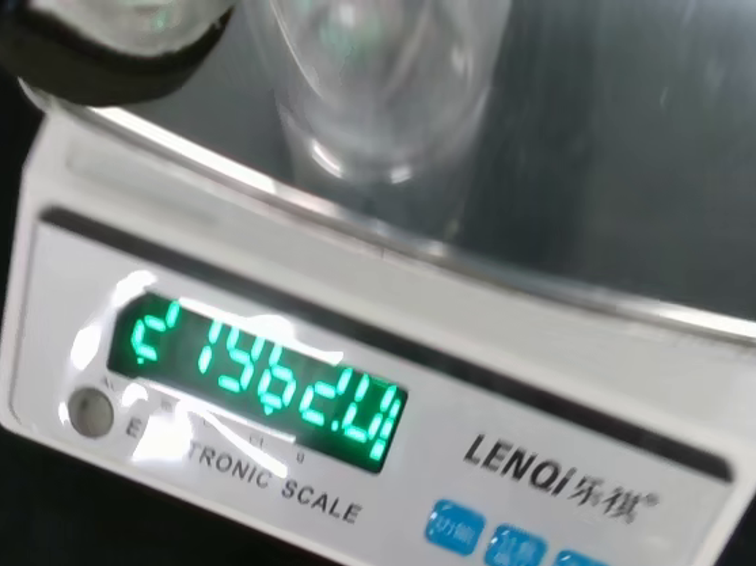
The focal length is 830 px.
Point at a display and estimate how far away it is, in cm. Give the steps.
Location: (342, 413)
Opposite edges: (117, 322), (393, 431)
Apparent span = √((393 - 117)² + (431 - 322)²) = 297 px
Physical span ≈ 7.3 cm
Distance from the camera = focal length · physical span / apparent span = 830 · 7.3 / 297 = 20.4 cm
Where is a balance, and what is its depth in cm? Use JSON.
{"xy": [513, 413], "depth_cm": 19.3}
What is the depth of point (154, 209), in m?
0.194
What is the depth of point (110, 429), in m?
0.217
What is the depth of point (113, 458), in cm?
22.0
